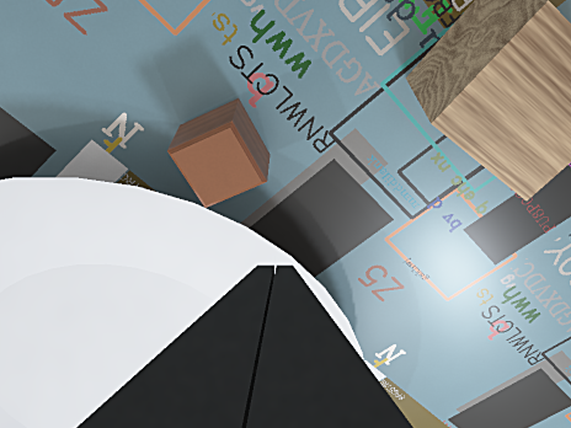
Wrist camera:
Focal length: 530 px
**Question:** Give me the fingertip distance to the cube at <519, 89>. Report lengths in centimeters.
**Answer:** 8.3 centimeters

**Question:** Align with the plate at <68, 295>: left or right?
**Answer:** left

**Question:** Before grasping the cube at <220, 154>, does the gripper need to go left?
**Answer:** yes

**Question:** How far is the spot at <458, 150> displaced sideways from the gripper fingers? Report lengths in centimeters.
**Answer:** 6.5 centimeters to the right

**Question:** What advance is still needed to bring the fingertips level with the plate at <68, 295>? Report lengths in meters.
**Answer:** 0.072 meters

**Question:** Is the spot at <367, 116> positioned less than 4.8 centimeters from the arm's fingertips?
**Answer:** no

